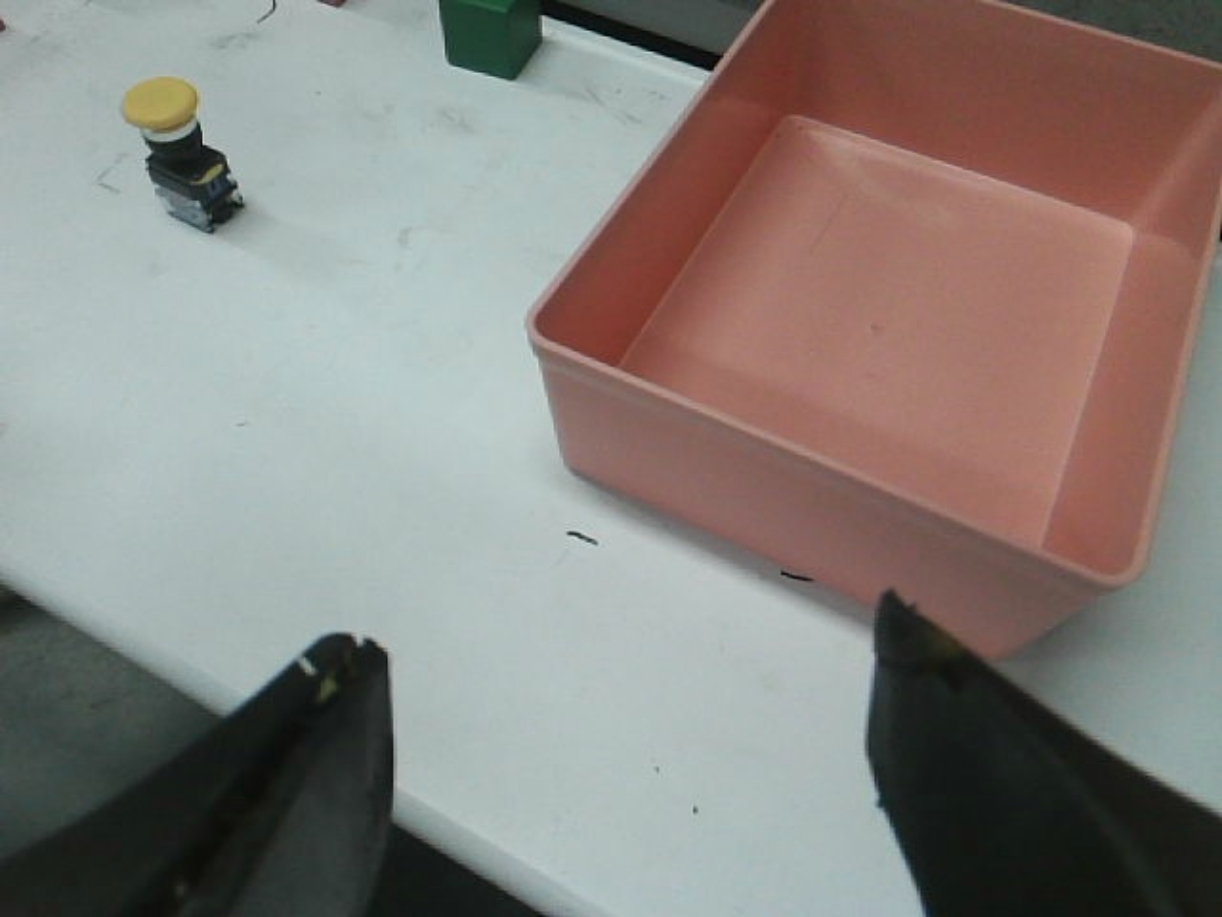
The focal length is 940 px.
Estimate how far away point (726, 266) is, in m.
0.522
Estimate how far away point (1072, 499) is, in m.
0.418
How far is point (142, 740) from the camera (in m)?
1.122
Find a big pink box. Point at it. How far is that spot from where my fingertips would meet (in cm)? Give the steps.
Where the fingertips would meet: at (629, 694), depth ≈ 11.7 cm
Big pink box: at (841, 325), depth ≈ 50.0 cm
Ahead = object depth − fingertip depth = 50.0 − 11.7 = 38.3 cm
Right of the fingertips ≈ 12.2 cm
Down from the fingertips ≈ -9.1 cm
Straight-line distance = √(ahead² + right² + down²) = √(38.3² + 12.2² + (-9.1)²) = 41.2 cm
